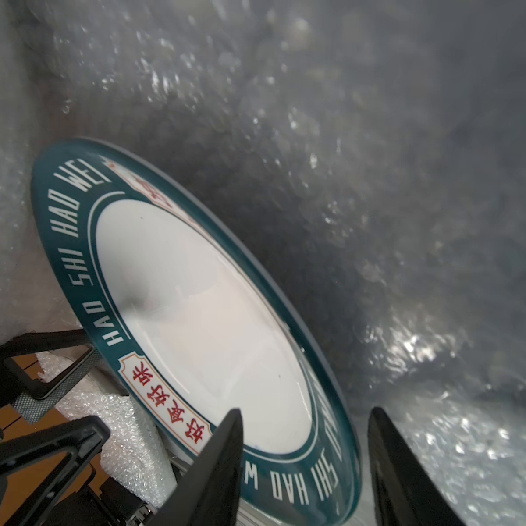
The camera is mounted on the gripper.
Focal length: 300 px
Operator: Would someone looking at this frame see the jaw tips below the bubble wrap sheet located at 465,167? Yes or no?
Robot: Yes.
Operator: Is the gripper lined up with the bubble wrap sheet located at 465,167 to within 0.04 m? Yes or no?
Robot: No.
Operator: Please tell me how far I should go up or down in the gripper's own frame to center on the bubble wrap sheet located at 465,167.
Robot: 0.075 m up.
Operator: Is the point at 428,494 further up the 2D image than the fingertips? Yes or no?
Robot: No.
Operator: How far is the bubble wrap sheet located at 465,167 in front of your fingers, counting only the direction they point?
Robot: 0.006 m.
